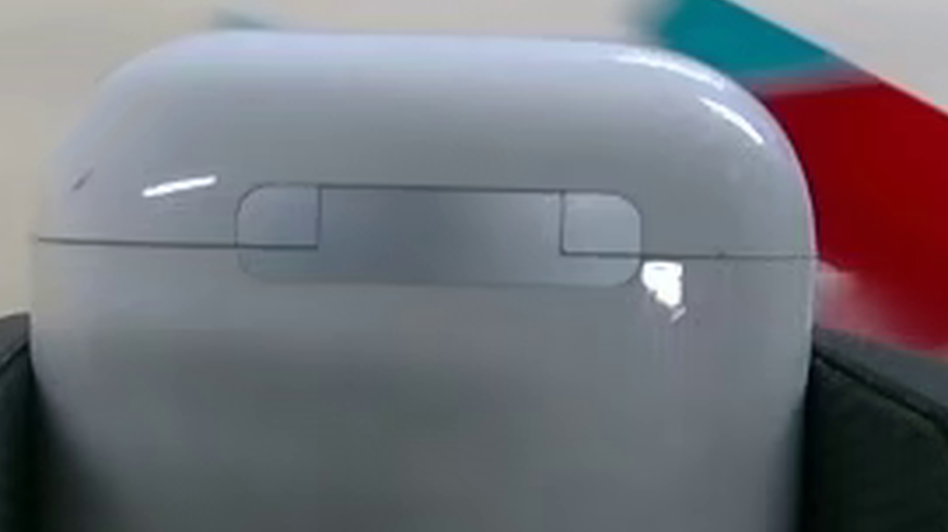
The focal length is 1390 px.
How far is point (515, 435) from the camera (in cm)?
8.5
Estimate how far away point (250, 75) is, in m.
0.087
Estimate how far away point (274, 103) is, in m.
0.086
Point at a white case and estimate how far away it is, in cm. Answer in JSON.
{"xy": [425, 327], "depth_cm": 8.5}
